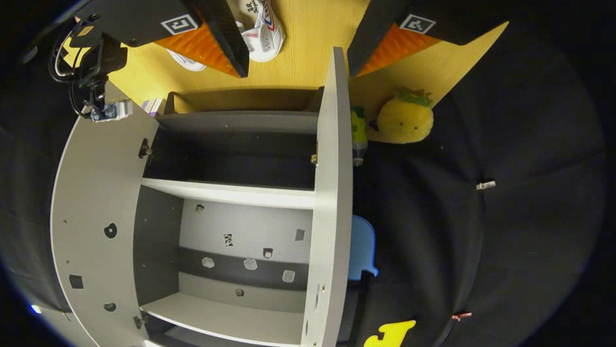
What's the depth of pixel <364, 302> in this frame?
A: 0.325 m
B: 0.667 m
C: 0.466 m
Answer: B: 0.667 m
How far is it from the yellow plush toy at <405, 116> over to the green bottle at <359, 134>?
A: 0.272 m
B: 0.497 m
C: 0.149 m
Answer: C: 0.149 m
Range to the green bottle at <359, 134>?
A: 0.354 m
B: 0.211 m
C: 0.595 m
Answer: C: 0.595 m
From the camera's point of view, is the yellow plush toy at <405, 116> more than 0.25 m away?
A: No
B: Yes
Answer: B: Yes
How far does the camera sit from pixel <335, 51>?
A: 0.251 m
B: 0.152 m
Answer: A: 0.251 m
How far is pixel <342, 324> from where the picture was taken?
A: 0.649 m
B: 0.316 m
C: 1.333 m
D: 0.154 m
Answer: A: 0.649 m
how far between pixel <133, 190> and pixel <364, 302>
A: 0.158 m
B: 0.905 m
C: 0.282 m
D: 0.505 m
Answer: B: 0.905 m
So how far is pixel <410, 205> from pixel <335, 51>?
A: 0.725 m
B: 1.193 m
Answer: A: 0.725 m
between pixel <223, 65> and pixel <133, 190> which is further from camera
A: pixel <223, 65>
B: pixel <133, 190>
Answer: B: pixel <133, 190>
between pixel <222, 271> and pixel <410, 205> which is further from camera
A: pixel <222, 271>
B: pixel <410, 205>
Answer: B: pixel <410, 205>
